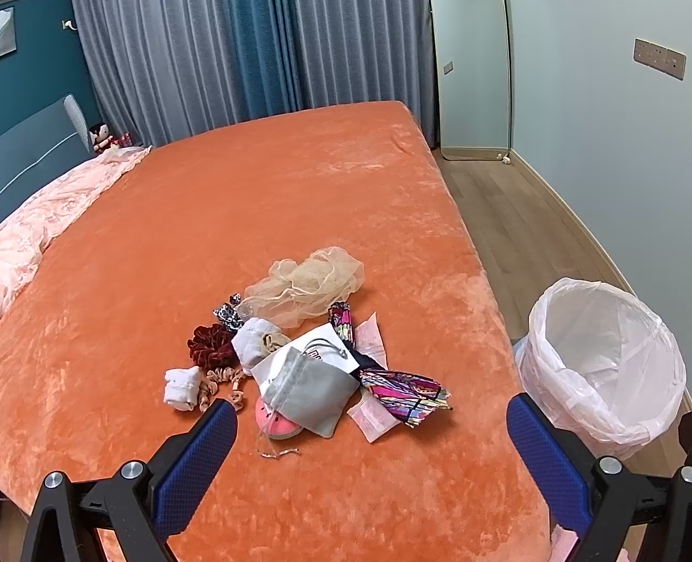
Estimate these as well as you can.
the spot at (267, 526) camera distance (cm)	26.1
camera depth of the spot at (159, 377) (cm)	42.6
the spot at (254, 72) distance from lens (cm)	171.0
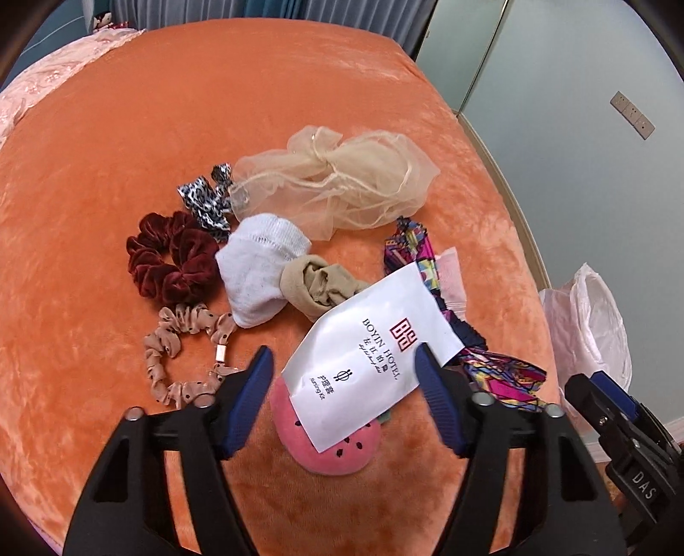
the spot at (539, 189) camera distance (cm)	100.0
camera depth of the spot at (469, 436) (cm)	6.1
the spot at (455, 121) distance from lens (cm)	44.9
